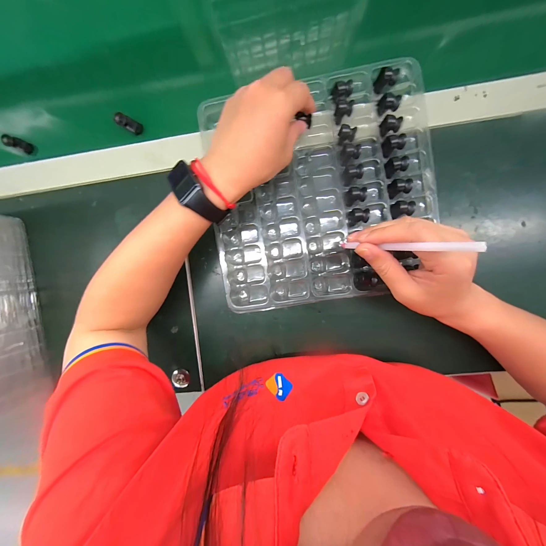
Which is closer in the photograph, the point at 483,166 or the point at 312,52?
the point at 483,166

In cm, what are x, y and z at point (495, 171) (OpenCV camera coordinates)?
(26.9, -12.3, 28.7)

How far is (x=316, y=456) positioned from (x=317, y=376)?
9.1cm

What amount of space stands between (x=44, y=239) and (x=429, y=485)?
51.2 centimetres

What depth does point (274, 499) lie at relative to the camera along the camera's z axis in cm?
13.4

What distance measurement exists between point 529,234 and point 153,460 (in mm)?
444

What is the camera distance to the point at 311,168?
0.283 meters

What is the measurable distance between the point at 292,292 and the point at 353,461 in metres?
0.166

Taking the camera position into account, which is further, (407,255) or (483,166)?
(483,166)

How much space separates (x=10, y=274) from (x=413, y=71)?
1.804ft

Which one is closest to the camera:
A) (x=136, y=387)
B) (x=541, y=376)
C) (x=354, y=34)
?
(x=136, y=387)

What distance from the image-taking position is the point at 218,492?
0.467ft

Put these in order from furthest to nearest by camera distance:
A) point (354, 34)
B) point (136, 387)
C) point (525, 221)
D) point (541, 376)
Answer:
point (354, 34), point (525, 221), point (541, 376), point (136, 387)

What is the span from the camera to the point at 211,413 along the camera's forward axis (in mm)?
199

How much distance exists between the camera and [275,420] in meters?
0.198

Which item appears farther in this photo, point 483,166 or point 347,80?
point 483,166

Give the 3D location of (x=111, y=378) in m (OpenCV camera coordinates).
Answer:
(-0.132, 0.086, 0.195)

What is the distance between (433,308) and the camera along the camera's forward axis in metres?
0.211

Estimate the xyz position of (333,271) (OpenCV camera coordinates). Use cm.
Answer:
(7.2, -0.2, 28.5)

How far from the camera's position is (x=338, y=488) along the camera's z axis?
0.161 metres

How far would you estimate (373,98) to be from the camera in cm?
27.6

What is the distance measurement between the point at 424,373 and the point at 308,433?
0.165 metres

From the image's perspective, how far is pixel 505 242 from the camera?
0.287 metres
